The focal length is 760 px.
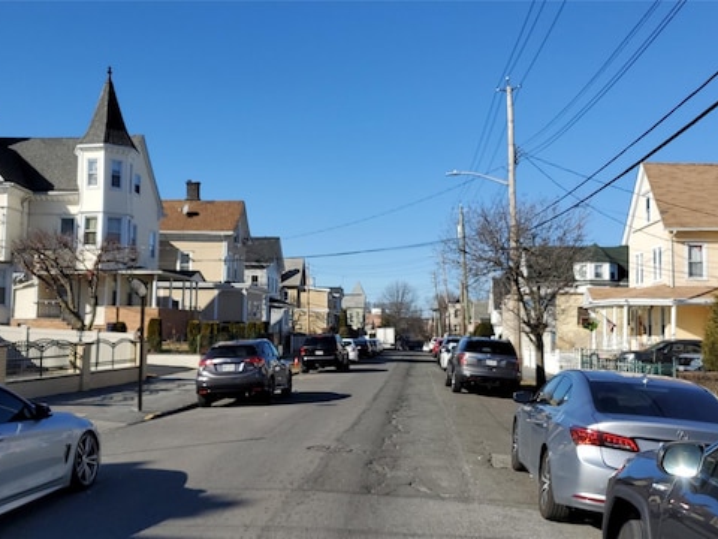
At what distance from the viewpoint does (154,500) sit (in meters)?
8.01

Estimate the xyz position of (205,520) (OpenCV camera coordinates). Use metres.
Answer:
(-1.45, 2.36, 7.16)

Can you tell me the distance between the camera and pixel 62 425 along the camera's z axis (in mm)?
8174

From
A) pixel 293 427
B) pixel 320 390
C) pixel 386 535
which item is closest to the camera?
pixel 386 535

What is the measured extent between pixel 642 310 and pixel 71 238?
28.5 meters

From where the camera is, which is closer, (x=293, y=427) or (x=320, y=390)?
(x=293, y=427)

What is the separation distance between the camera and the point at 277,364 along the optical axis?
19.9 meters

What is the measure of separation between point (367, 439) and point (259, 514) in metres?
5.57

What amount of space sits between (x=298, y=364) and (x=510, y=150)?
50.7ft

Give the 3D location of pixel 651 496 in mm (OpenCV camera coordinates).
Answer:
(1653, 1282, 4367)

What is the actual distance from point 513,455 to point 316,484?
9.73ft

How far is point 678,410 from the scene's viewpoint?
7.41 meters

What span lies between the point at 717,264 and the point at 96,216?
29.8 metres

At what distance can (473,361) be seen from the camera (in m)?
23.0

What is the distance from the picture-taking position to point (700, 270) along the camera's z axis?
35130mm

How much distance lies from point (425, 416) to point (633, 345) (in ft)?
80.6

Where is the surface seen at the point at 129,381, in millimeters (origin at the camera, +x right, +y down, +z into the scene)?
(-7156, 3474, 23580)

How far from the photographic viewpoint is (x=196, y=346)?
33.4 meters

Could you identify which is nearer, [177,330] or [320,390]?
[320,390]

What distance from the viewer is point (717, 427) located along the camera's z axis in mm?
6961

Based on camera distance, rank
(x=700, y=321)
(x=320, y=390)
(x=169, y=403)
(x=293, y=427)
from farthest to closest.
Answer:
(x=700, y=321), (x=320, y=390), (x=169, y=403), (x=293, y=427)

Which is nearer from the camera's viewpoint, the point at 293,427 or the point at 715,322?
the point at 293,427

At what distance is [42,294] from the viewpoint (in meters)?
38.3
